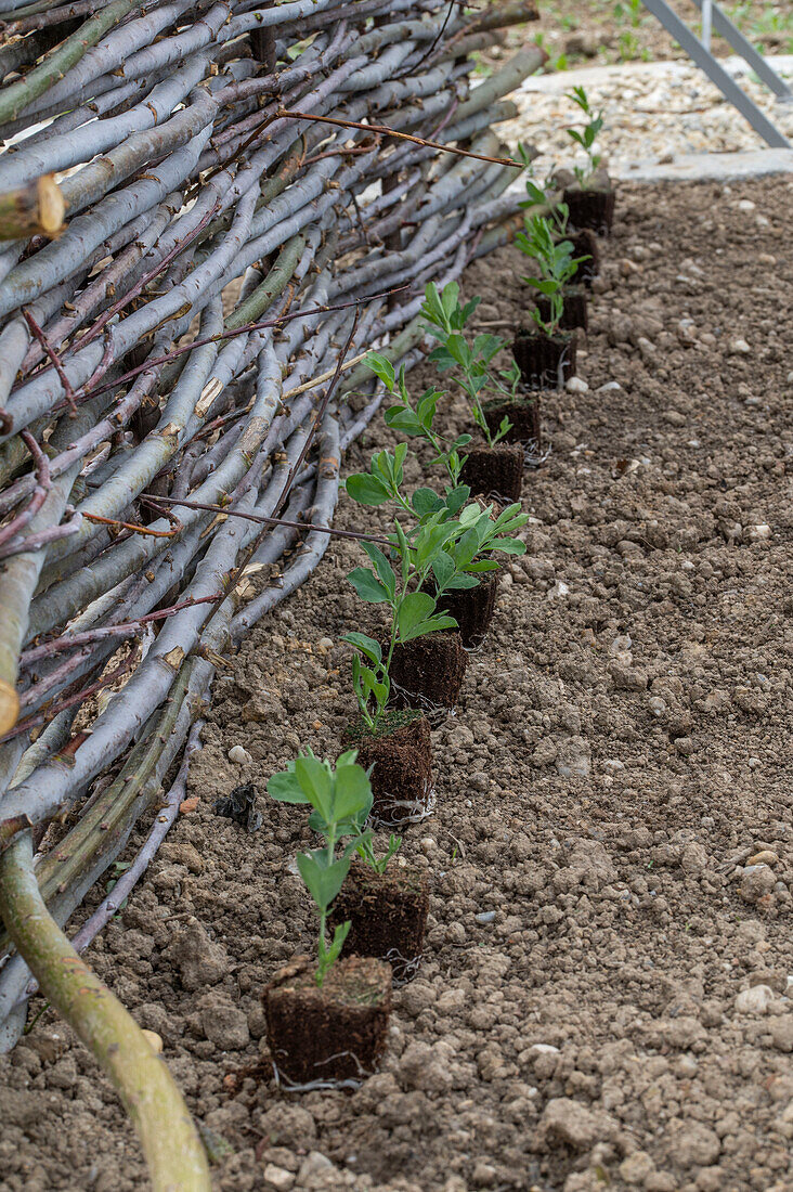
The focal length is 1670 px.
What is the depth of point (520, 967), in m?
0.70
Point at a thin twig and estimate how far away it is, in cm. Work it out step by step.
Position in the image: (268, 521)
Endpoints: (141, 495), (391, 543)
Size in pixels = √((391 - 141)² + (543 - 495)²) = 255 px
Physical size ≈ 11.5 cm
Distance from the camera = focal length × physical size / size in pixels = 1670 × 11.5 / 255 = 75.3 cm
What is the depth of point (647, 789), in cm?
78.2
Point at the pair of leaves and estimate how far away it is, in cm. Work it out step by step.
Position in the image: (324, 787)
Endpoints: (270, 779), (371, 794)
Size in pixels = √((371 - 270)² + (794 - 779)²) = 102 px
Physical size ≈ 3.9 cm
Distance from the camera = focal length × physical size / size in pixels = 1670 × 3.9 / 102 = 63.9 cm
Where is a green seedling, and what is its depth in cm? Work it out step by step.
Position in the image: (416, 568)
Endpoints: (362, 717), (447, 489)
Size in pixels = √((447 - 362)² + (717 - 489)²) = 243 px
Physical size ≈ 11.7 cm
Distance from the camera = focal length × physical size / size in pixels = 1670 × 11.7 / 243 = 80.4 cm
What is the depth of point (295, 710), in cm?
82.9
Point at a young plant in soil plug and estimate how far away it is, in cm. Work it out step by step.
Position in the image: (398, 651)
Endpoints: (401, 443), (404, 823)
Size in pixels = √((404 - 401)² + (823 - 443)²) = 380 px
Physical size ≈ 17.8 cm
Distance from the camera = focal length × physical size / size in pixels = 1670 × 17.8 / 380 = 78.2 cm
